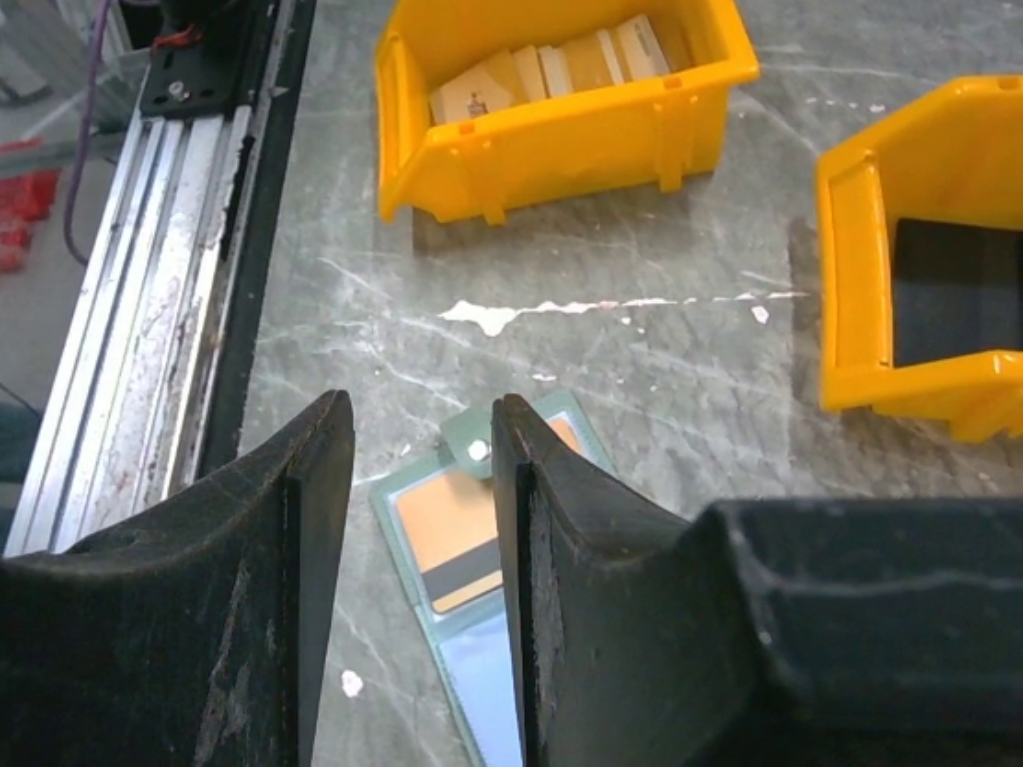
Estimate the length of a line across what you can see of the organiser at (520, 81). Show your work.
Real size: about 18.4 cm
Opposite edges: (379, 118), (741, 25)
Apparent size = sqrt((741 - 379)^2 + (118 - 25)^2) = 374 px
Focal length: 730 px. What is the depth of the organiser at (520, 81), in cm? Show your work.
Depth = focal length * real size / apparent size = 730 * 18.4 / 374 = 35.9 cm
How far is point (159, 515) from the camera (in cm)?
8.7
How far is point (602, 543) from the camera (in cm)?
7.4
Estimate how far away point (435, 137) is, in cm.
31.7
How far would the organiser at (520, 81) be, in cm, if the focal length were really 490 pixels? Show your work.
Depth = focal length * real size / apparent size = 490 * 18.4 / 374 = 24.1 cm
